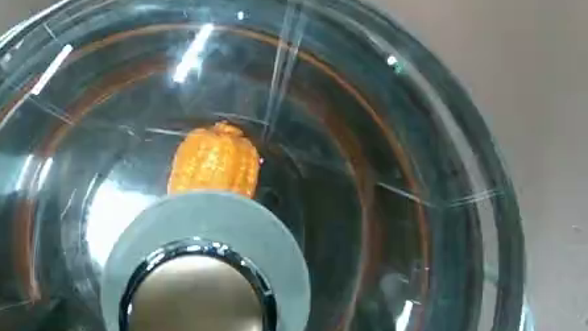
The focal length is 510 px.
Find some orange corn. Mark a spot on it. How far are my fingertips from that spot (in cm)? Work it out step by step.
Where the fingertips would meet: at (215, 309), depth ≈ 15.6 cm
Orange corn: at (215, 158), depth ≈ 24.2 cm
Ahead = object depth - fingertip depth = 24.2 - 15.6 = 8.6 cm
Right of the fingertips ≈ -0.4 cm
Down from the fingertips ≈ -4.3 cm
Total distance = √(ahead² + right² + down²) = √(8.6² + (-0.4)² + (-4.3)²) = 9.6 cm
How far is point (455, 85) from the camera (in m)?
0.20
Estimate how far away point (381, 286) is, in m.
0.23
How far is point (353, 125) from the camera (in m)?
0.23
